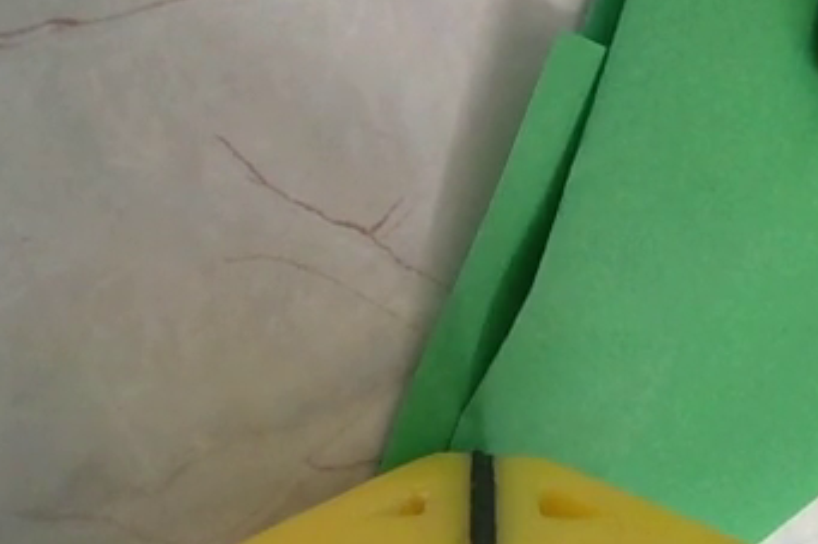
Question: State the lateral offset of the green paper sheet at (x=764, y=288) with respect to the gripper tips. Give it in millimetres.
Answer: right: 33

